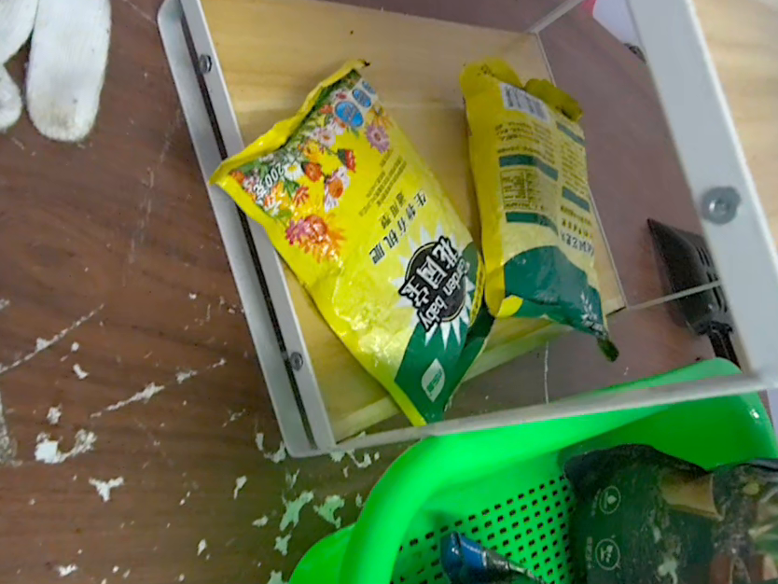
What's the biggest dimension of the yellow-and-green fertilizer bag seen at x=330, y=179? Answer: 5.4 inches
